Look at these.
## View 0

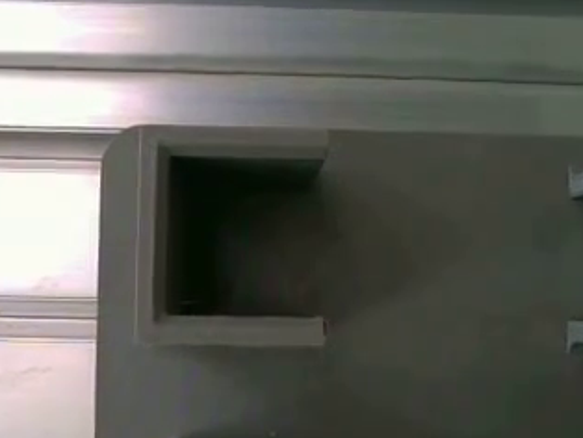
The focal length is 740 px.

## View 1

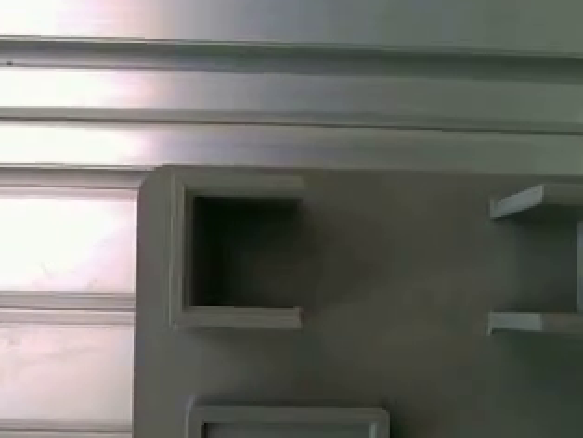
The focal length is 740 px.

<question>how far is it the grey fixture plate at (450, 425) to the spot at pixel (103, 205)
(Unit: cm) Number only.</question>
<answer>12.7</answer>
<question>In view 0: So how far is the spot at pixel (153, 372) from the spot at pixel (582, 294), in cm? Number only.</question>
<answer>10.0</answer>
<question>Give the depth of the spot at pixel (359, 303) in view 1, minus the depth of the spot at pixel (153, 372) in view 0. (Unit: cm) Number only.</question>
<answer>6.2</answer>
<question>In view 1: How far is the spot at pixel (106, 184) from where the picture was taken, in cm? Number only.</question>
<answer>23.1</answer>
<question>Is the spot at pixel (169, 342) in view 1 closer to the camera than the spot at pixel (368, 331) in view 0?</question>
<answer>no</answer>
